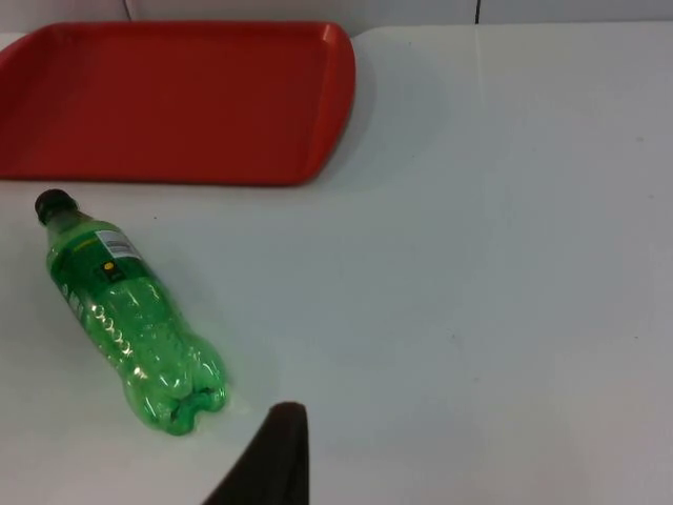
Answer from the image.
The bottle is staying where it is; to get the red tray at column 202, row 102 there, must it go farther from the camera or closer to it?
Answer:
closer
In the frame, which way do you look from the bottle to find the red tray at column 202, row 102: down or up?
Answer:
up
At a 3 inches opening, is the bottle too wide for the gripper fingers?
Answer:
no
